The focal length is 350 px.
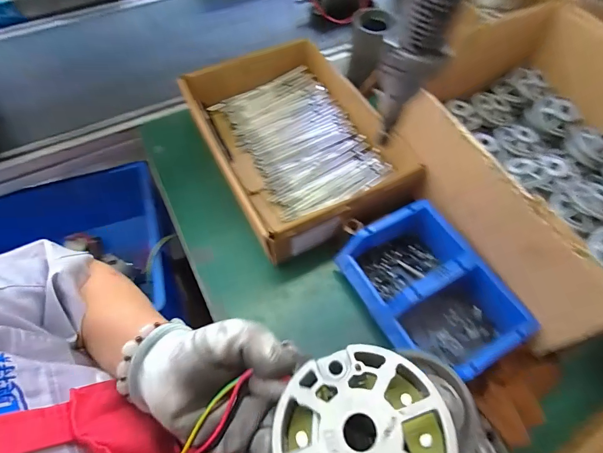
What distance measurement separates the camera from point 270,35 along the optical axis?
3.111 ft

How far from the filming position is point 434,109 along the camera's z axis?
456mm

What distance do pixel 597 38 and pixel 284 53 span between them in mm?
529

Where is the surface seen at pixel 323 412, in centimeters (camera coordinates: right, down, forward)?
(1.0, 8.8, 16.5)

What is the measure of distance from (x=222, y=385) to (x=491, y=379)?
14.52 inches

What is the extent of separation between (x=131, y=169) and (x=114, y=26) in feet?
1.46

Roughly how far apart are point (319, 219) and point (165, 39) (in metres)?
0.76

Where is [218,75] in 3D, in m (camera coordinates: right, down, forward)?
(-0.154, -0.278, 0.644)

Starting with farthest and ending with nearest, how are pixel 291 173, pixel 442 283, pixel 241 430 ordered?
pixel 291 173, pixel 442 283, pixel 241 430

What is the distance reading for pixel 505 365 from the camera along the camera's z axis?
436 mm

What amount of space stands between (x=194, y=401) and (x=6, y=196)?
0.73 meters

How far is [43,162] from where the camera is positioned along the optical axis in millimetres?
663

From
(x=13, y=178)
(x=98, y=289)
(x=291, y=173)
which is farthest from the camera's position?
(x=13, y=178)

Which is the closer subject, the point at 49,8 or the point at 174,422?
the point at 174,422

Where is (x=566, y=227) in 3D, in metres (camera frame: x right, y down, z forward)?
(0.274, 0.001, 0.361)

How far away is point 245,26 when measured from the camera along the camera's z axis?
91.6cm

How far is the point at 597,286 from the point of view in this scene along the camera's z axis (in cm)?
34.6

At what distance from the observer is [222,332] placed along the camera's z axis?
0.725ft

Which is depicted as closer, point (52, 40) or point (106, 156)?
point (106, 156)

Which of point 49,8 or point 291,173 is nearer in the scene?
point 291,173

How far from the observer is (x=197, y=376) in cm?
22.0

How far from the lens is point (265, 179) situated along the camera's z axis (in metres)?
0.59

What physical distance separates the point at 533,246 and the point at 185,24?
3.199ft
